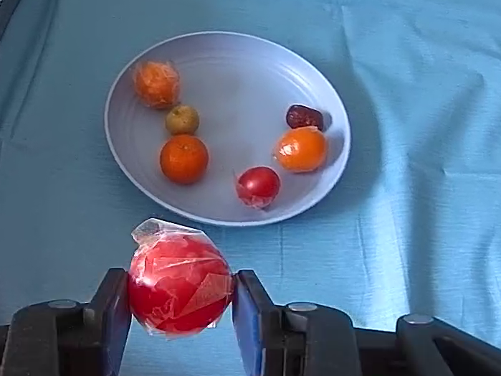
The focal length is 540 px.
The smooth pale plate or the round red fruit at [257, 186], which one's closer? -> the round red fruit
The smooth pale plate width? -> 199mm
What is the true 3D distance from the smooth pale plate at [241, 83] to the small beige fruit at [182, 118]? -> 77mm
